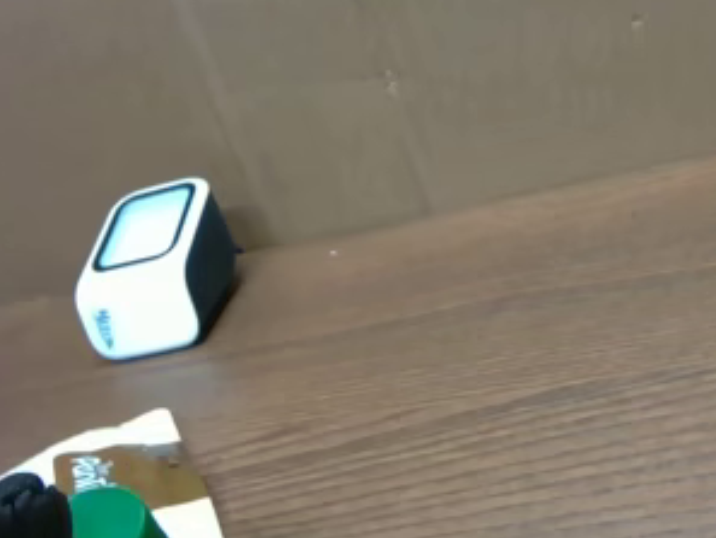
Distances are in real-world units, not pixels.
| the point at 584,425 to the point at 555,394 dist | 3 cm |
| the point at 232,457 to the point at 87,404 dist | 17 cm |
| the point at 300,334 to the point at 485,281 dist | 13 cm |
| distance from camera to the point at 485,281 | 52 cm |
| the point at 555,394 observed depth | 40 cm |
